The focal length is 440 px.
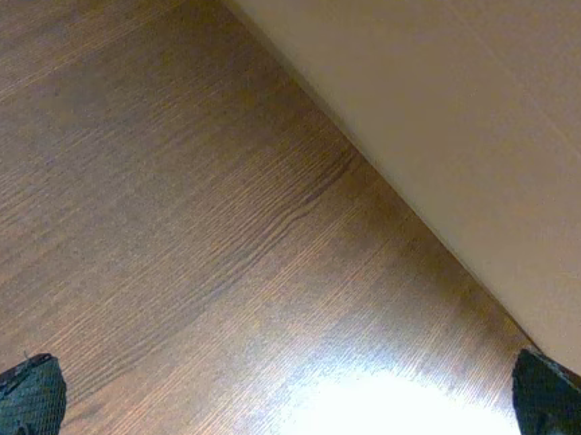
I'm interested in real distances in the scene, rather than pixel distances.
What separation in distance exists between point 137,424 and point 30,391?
13.03 inches

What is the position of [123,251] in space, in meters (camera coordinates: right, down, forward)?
(-0.158, 0.032, 0.404)

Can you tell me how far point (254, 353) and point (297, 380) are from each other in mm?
50

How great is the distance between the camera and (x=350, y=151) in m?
0.529

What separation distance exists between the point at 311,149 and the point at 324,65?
0.100m

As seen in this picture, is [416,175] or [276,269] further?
[416,175]

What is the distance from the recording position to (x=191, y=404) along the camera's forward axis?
383 millimetres

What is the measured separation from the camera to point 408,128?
478 millimetres

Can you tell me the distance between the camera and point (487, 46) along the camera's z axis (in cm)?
37.0

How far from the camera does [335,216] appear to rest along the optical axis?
49.3cm

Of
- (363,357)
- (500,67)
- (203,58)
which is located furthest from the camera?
(203,58)

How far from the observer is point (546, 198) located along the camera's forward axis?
16.11 inches

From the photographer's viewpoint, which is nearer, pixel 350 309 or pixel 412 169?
pixel 350 309

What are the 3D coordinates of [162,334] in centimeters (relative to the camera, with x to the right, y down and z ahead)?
(-11.7, 10.8, 39.3)

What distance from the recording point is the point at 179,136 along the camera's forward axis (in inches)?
18.09

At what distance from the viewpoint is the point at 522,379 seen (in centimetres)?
9.0

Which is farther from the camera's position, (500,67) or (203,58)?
(203,58)

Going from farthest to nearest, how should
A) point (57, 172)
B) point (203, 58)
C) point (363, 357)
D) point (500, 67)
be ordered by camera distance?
point (203, 58) → point (363, 357) → point (57, 172) → point (500, 67)

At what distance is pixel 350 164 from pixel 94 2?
1.124 ft

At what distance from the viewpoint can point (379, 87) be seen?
0.474 meters

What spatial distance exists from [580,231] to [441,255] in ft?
0.494

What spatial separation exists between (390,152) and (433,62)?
0.403ft

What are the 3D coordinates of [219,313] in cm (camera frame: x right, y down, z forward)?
(-6.8, 9.2, 41.6)
